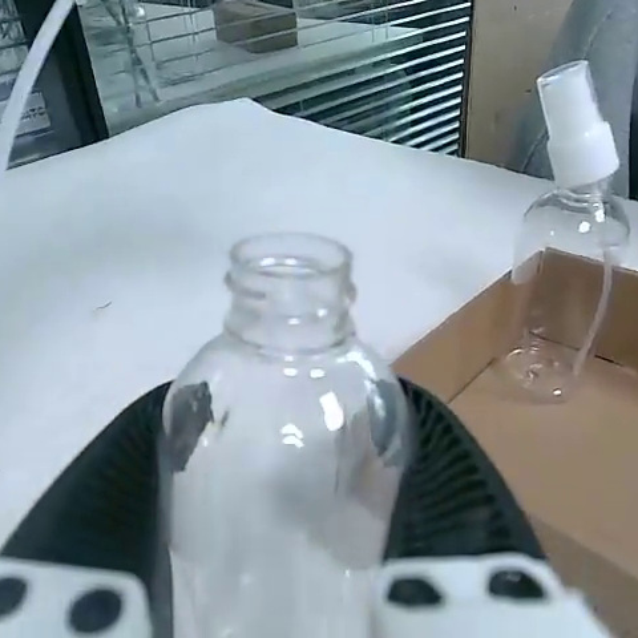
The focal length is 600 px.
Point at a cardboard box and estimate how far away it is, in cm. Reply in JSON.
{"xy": [605, 465], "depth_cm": 25.6}
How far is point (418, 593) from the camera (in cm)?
7.6
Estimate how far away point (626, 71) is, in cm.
42.5
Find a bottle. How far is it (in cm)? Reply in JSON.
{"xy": [574, 219], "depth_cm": 23.8}
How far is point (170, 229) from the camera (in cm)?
47.7
